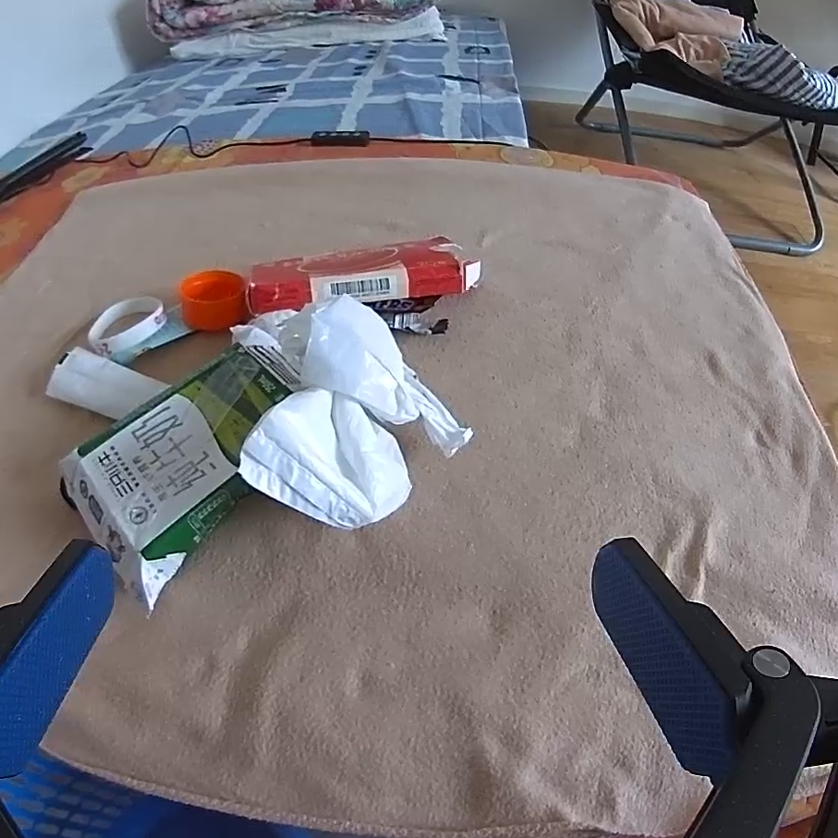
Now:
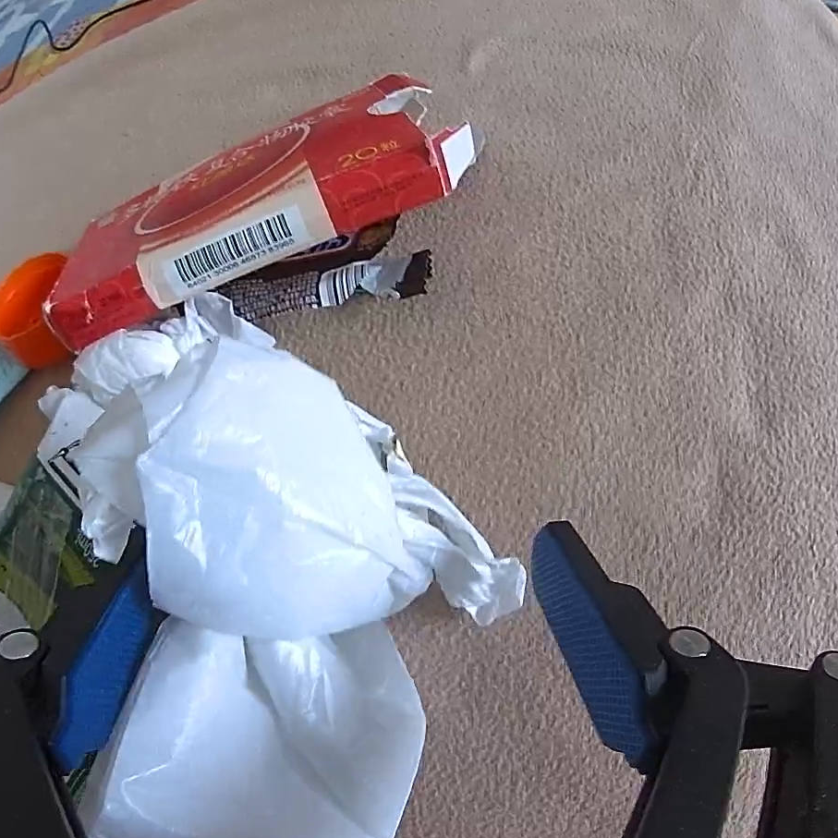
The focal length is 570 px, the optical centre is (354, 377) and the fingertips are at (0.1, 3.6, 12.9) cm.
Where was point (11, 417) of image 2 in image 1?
[171, 352]
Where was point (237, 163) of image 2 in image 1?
[355, 256]
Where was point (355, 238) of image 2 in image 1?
[413, 304]
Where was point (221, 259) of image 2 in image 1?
[353, 289]
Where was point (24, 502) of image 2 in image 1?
[225, 360]
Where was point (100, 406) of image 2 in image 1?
[270, 340]
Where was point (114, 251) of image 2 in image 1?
[289, 274]
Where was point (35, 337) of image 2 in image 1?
[224, 306]
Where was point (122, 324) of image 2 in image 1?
[292, 306]
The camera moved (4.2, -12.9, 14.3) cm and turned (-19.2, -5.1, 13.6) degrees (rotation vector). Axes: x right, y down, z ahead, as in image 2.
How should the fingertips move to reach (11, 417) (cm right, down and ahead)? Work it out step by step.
Same point in image 1: (171, 352)
Lens distortion: noticeable, but triangulation still works here
Corrected for the turn = (171, 352) rotated by (19.2, 5.1, -13.6) degrees = (192, 196)
Shift in y = 196 - 417 = -221 px
Pixels from centre = 196 - 377 = -181 px
Depth = (focal length * move down - pixels from centre * move ahead) / shift = (570 * (-12.9) - (-181) * 14.3) / (-221) = (-7353 - (-2588.3)) / (-221) = -4764.7 / (-221) = 21.6 cm
Right of the camera: about -15.0 cm
Down from the camera: about 1.7 cm
Offset = (right, down, depth) - fingertips = (-15.0, 1.7, 21.6) - (0.1, 3.6, 12.9) = (-15.1, -1.9, 8.7) cm
Between the fingers? no
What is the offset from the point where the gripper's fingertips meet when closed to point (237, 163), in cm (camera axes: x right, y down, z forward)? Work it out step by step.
Same point in image 1: (355, 256)
Lens distortion: too large to triangulate
Depth: about 19.4 cm
Right of the camera: about -4.3 cm
Down from the camera: about -7.8 cm
Offset = (right, down, depth) - fingertips = (-4.3, -7.8, 19.4) - (0.1, 3.6, 12.9) = (-4.4, -11.4, 6.5) cm
Between the fingers? no
